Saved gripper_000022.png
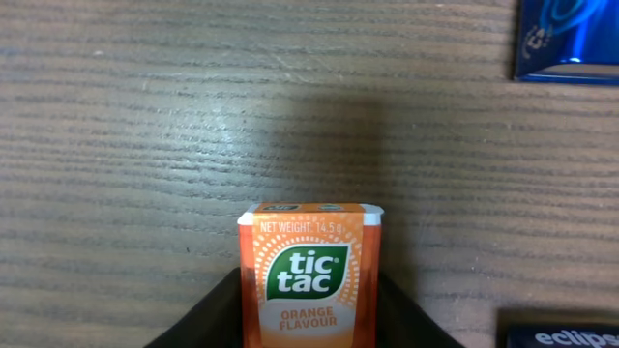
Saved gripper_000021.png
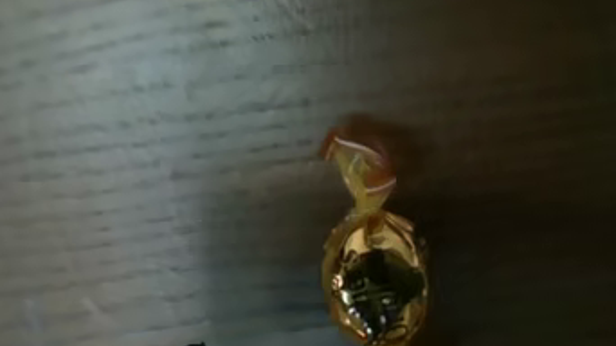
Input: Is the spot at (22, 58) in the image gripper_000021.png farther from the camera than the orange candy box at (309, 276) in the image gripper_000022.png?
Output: yes
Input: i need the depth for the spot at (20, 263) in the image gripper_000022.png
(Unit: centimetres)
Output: about 9.5 cm
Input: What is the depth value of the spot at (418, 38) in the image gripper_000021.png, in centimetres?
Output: about 10.6 cm
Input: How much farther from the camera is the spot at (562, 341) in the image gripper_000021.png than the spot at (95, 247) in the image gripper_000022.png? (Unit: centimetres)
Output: 2.4 cm
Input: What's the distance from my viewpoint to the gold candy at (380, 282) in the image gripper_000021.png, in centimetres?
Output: about 10.0 cm
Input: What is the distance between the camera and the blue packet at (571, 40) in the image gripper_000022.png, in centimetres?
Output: about 7.5 cm
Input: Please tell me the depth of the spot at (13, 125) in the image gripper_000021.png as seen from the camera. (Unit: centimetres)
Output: about 11.8 cm
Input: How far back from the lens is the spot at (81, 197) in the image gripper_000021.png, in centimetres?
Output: about 12.0 cm
